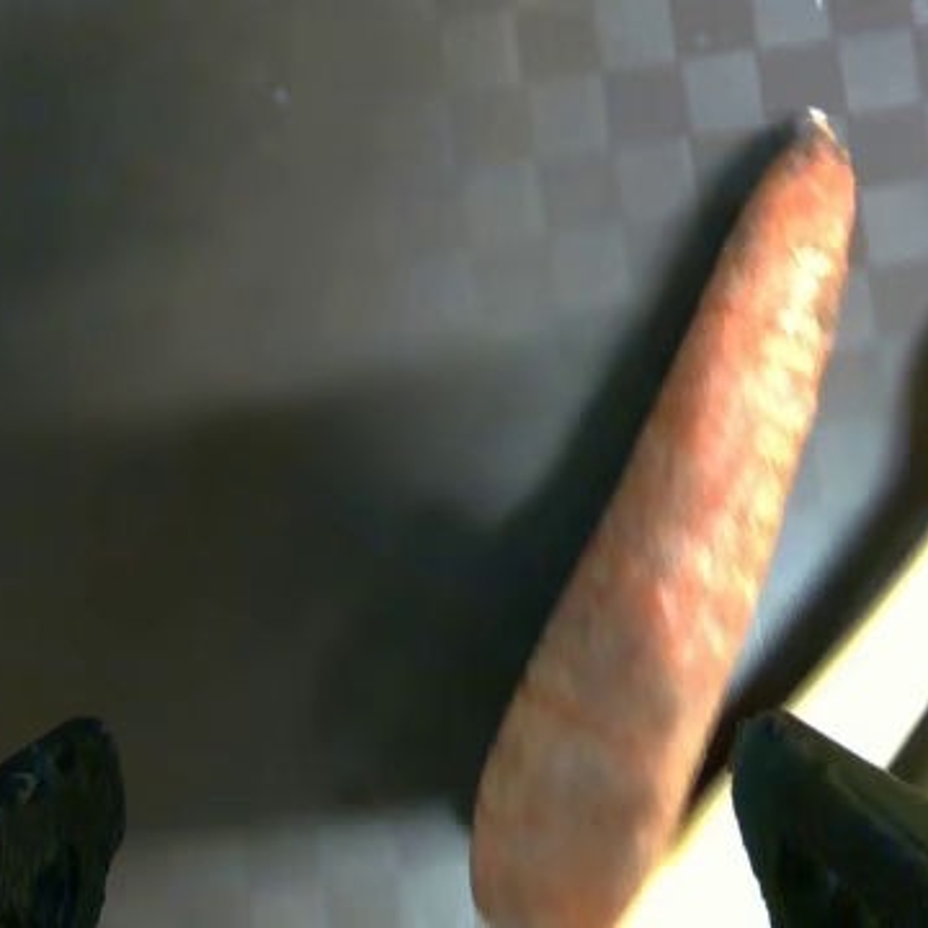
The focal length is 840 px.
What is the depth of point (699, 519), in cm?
11.6
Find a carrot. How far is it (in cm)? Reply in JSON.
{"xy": [601, 743], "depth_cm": 11.4}
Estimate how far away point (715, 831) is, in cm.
12.7
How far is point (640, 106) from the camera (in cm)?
13.8
